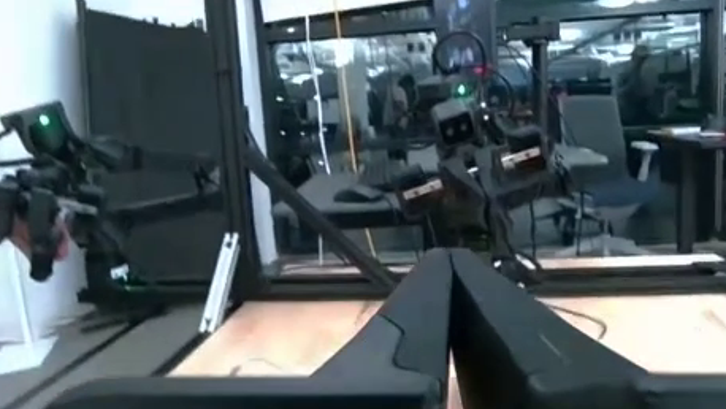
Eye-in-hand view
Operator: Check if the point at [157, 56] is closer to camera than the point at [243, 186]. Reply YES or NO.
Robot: NO
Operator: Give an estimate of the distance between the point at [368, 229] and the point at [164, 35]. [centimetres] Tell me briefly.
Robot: The point at [164, 35] lies at a distance from the point at [368, 229] of about 273.9 cm.
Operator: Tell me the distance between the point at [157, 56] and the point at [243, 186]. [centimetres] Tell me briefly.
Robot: Measured in 3D, the distance from the point at [157, 56] to the point at [243, 186] is 287.2 cm.
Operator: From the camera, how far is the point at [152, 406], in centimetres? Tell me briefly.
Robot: Along the camera's viewing axis, the point at [152, 406] is 3.7 cm out.
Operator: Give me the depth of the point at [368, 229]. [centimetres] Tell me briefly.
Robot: The range from the camera to the point at [368, 229] is 119.7 cm.
